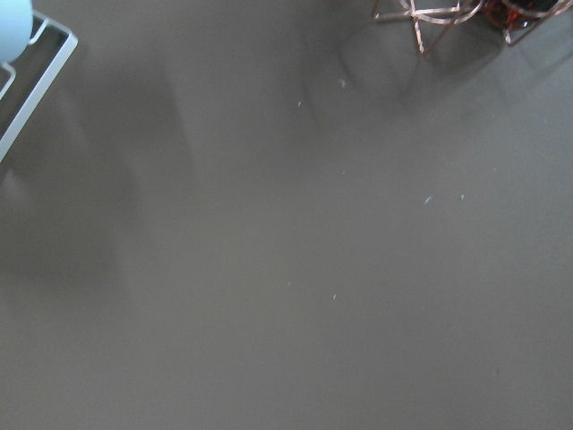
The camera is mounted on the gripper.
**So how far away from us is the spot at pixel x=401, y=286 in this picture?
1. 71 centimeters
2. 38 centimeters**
2

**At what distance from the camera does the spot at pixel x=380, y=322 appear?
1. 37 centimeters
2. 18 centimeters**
1

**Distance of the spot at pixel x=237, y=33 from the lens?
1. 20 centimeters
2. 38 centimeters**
2

